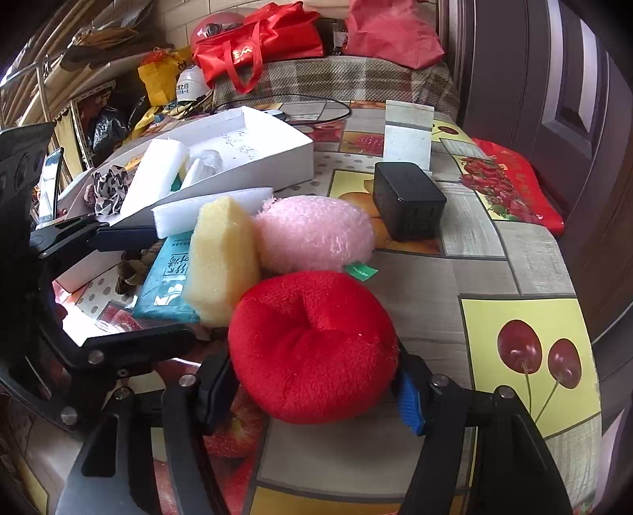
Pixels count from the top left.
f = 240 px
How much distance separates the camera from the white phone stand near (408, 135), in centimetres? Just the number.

23.3

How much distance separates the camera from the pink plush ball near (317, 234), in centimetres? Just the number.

12.5

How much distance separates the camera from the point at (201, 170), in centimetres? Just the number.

18.9

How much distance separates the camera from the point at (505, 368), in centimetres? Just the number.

10.1

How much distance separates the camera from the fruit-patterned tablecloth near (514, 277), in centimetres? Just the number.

14.0

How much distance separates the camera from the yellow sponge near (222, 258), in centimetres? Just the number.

9.9

